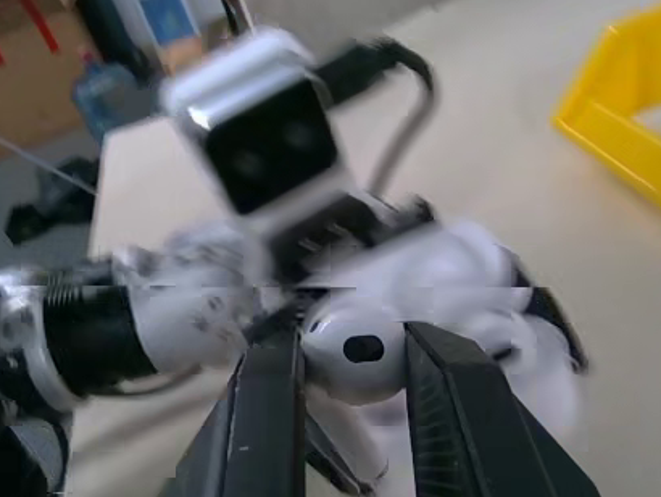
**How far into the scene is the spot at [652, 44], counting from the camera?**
395 millimetres

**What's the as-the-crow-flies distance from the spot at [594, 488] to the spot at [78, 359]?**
245 millimetres

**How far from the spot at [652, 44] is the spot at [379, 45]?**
260 millimetres

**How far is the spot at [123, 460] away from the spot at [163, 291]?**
103 millimetres

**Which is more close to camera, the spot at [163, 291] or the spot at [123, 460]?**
The spot at [163, 291]

